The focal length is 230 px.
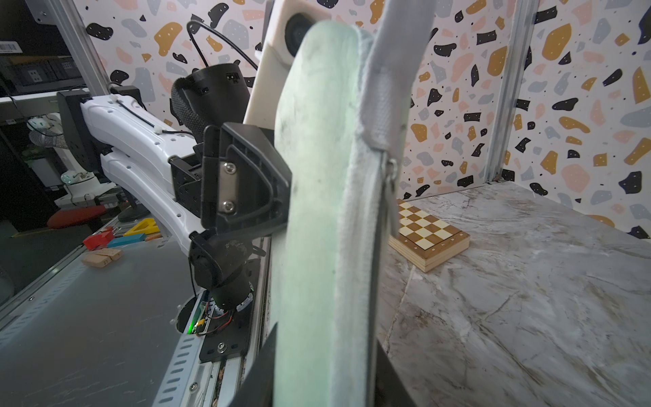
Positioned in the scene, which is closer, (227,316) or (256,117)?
(256,117)

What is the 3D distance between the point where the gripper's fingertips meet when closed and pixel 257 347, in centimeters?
31.1

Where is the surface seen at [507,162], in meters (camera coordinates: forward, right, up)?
(0.701, 0.575, 0.113)

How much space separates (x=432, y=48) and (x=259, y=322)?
71.6 centimetres

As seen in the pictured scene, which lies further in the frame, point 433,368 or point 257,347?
point 257,347

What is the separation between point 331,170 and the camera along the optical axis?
62 mm

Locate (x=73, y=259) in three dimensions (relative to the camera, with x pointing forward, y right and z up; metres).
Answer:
(0.616, -0.670, -0.146)

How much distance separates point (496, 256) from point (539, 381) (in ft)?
0.699

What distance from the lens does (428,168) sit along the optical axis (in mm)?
723

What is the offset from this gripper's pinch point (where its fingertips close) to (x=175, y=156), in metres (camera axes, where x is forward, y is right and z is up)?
(0.168, -0.168, 0.100)

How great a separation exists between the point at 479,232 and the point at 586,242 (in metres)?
0.174

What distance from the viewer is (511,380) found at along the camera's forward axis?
27.0 cm

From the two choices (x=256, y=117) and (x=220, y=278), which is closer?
(x=256, y=117)

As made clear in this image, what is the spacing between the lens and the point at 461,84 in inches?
24.92

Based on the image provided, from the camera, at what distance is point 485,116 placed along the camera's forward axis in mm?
675

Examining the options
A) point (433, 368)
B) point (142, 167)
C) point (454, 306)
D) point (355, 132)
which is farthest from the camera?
point (454, 306)

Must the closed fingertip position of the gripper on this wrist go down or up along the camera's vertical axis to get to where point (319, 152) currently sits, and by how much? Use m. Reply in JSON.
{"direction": "up", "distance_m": 0.064}

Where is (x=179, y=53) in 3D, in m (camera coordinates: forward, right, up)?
(0.524, -0.324, 0.319)

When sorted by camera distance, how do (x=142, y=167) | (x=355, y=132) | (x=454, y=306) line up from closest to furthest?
(x=355, y=132) → (x=142, y=167) → (x=454, y=306)

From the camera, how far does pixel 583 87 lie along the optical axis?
489 mm

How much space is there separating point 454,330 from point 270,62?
1.266 feet

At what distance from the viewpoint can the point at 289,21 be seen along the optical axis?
0.133 metres

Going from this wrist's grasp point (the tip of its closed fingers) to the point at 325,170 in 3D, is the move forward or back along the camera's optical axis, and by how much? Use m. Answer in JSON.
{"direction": "back", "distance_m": 0.033}

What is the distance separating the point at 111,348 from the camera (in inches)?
14.63

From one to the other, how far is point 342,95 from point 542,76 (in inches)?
30.84

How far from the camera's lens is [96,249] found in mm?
644

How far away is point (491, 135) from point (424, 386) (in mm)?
708
